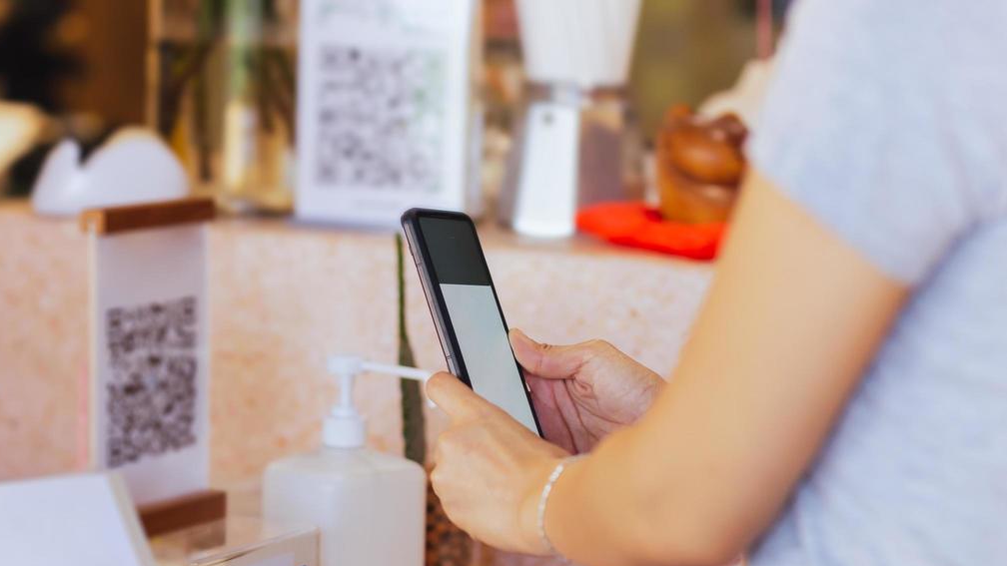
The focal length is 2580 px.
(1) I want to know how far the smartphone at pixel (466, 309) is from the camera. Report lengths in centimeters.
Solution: approximately 147.7 cm
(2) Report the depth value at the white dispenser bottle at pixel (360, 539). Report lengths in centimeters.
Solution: approximately 161.5 cm
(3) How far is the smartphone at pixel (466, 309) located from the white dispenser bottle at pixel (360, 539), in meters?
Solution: approximately 0.201 m
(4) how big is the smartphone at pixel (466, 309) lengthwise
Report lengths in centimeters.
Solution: approximately 14.5 cm
